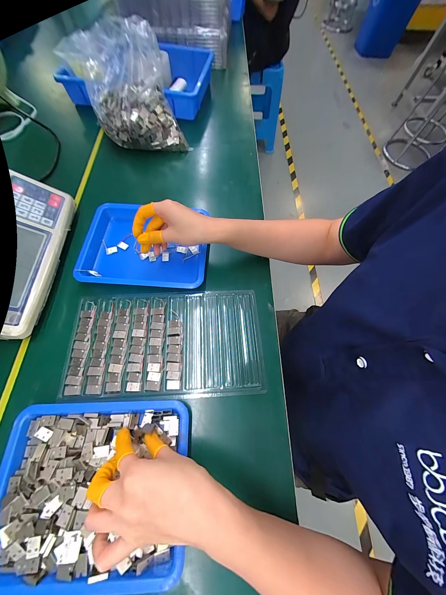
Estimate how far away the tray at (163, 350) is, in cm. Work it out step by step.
Edges: (67, 353), (260, 342)
True size ≈ 29.8 cm
Size in the image = √((260 - 67)² + (353 - 342)²) = 193 px
Focal length ≈ 220 px
Distance = focal length × true size / size in the image = 220 × 29.8 / 193 = 34.0 cm
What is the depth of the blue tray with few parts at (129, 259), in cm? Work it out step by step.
Edges: (84, 241), (208, 249)
True size ≈ 22.7 cm
Size in the image = √((208 - 84)² + (249 - 241)²) = 124 px
Distance = focal length × true size / size in the image = 220 × 22.7 / 124 = 40.3 cm
